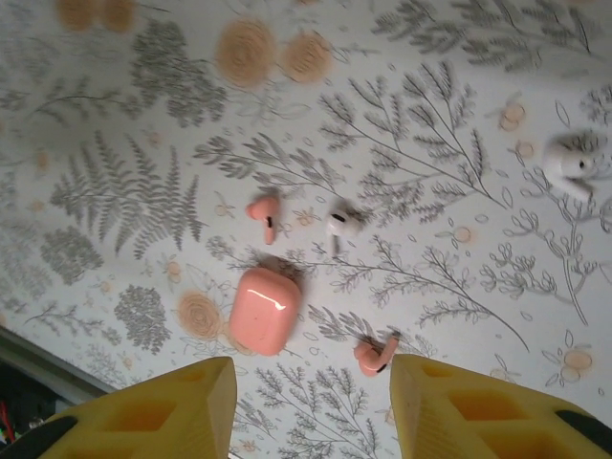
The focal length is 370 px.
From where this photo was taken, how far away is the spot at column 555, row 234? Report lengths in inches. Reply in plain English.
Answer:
Roughly 7.8 inches from the viewpoint.
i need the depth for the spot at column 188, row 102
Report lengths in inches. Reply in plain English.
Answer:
Roughly 10.1 inches from the viewpoint.
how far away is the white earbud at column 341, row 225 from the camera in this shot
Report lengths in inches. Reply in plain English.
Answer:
8.8 inches.
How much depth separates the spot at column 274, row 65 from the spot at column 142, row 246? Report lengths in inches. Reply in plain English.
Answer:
Looks like 2.7 inches.
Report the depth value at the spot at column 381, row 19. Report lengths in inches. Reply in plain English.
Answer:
About 8.0 inches from the camera.
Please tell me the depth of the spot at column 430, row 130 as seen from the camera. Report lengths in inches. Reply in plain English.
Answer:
It's about 8.2 inches away.
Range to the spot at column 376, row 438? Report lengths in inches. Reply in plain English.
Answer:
It's about 10.4 inches away.
